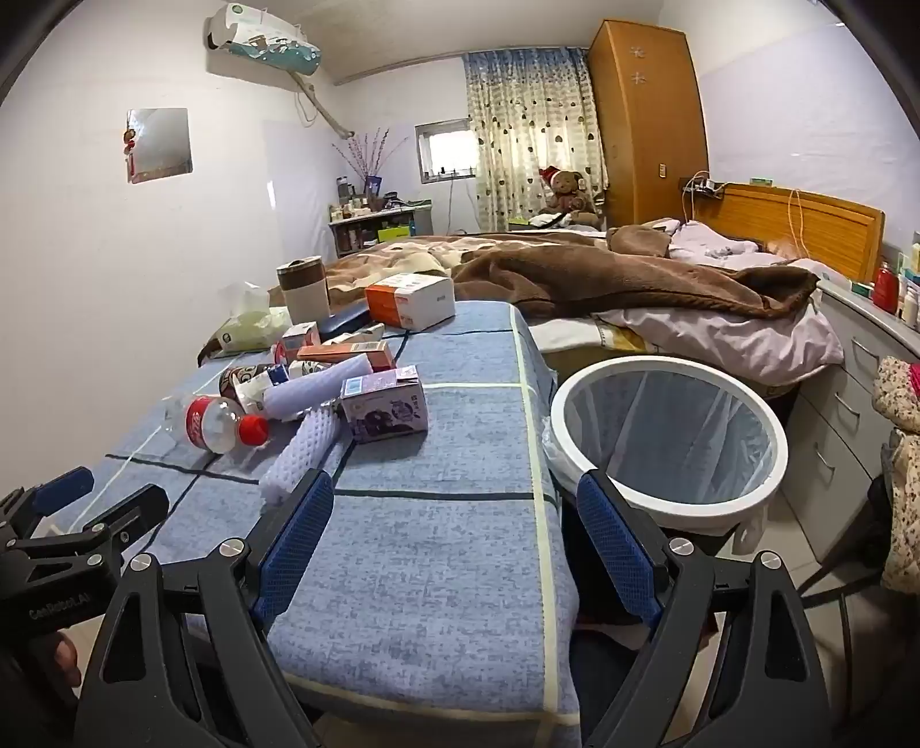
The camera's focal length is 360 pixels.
Q1. What depth direction, closer to the camera or farther from it, takes the orange-and-white box seen at x=407, y=300 to the orange box seen at x=378, y=351?
A1. closer

Q2. For the white-rimmed bin seen at x=688, y=442 to reach the location of the orange box seen at x=378, y=351, what distances along the camera's left/right, up/down and forward/back are needed? Give it in m. Use signs: + is right and up and forward.
A2. (-0.364, +0.105, +0.001)

Q3. Is the measured width of the purple carton seen at x=384, y=403 above 0.029 metres?
A3. yes

Q4. In the camera view, which way is the white-rimmed bin seen at x=688, y=442 from the purple carton seen at x=384, y=403: left or right?
A4. right

Q5. Quick one: is the orange-and-white box seen at x=407, y=300 farther from the lens than the purple carton seen at x=384, y=403, or closer?
A5. farther

